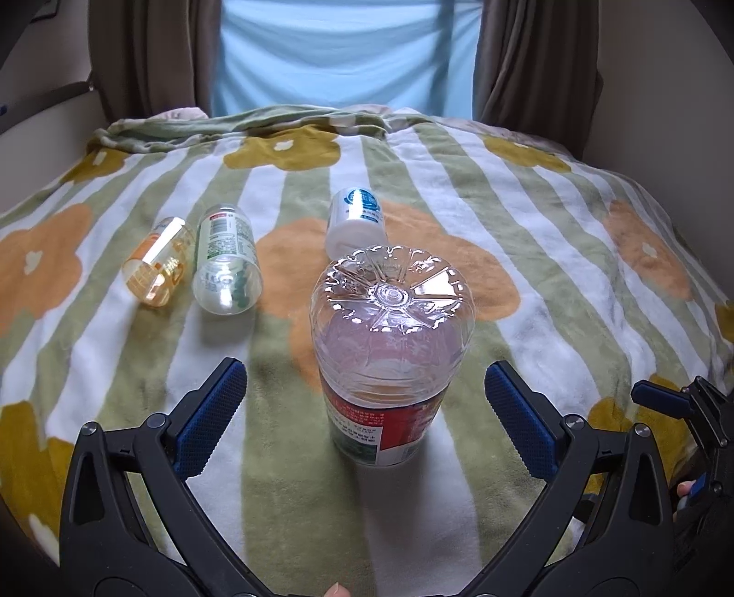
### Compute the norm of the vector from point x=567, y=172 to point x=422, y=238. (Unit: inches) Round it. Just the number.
19

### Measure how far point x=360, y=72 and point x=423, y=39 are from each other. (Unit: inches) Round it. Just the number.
12

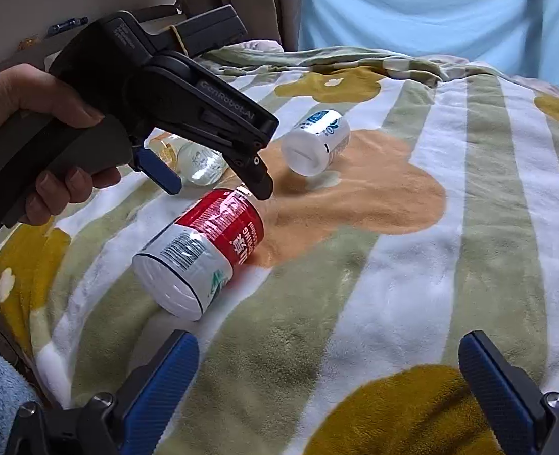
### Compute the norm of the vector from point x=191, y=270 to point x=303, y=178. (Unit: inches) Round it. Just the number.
8

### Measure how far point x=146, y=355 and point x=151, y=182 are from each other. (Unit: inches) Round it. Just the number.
12

